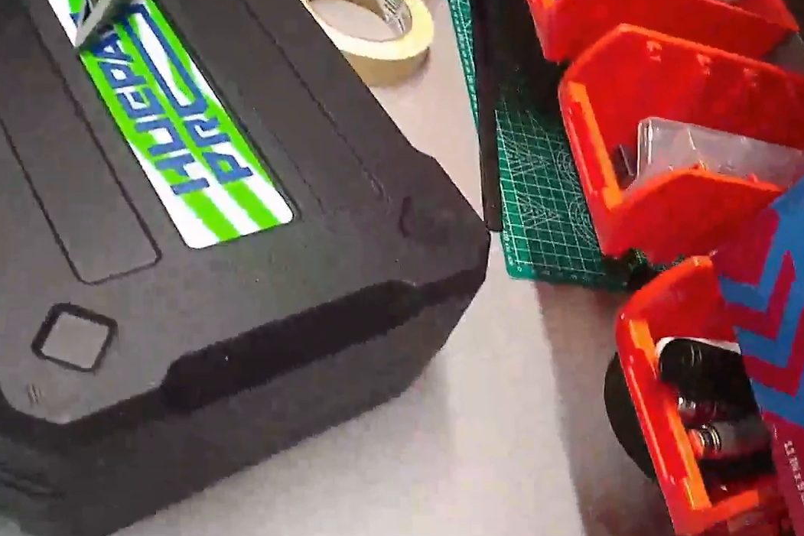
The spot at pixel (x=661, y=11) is 14.1cm above the table.
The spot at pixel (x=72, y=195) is 11.1cm above the table.
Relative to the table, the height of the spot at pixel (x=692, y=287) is 13.5cm.
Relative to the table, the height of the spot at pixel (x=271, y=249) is 11.1cm.
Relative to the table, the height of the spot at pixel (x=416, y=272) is 11.0cm.
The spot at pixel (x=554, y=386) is 0.0cm above the table.
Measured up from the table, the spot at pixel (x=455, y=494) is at 0.0cm.
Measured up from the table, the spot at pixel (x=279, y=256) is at 11.1cm.
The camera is 32.5cm above the table.
